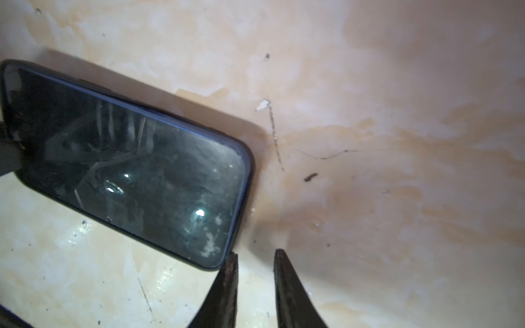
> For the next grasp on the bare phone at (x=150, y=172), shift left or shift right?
left
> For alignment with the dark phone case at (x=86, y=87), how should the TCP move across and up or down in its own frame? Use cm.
left: 8.5 cm, up: 7.4 cm
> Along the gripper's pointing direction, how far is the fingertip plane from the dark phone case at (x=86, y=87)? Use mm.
39 mm
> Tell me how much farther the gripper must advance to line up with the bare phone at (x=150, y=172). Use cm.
2.1 cm
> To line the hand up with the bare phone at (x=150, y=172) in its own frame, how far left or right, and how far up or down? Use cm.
left: 5.3 cm, up: 3.7 cm
